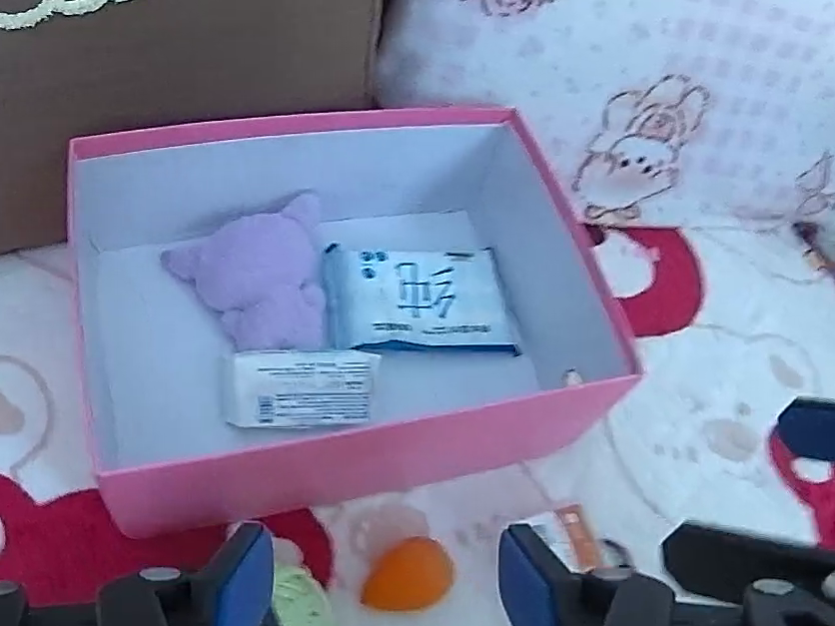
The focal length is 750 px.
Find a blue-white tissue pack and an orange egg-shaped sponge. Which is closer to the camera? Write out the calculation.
Blue-white tissue pack: at (422, 301), depth: about 48.7 cm
Orange egg-shaped sponge: at (408, 572), depth: about 39.3 cm
Depths: 39.3 < 48.7
Closer to the camera: orange egg-shaped sponge
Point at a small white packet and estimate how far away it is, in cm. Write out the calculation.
Location: (303, 390)
Opposite edges: (228, 390), (373, 390)
Size in pixels = 373 - 228 = 145 px
Physical size: about 8.5 cm
Depth = focal length * physical size / size in pixels = 750 * 8.5 / 145 = 44.0 cm
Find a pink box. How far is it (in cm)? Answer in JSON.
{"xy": [373, 465], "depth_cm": 38.5}
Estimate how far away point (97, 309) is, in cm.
45.4
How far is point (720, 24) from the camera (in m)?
0.456
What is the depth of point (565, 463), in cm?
47.1
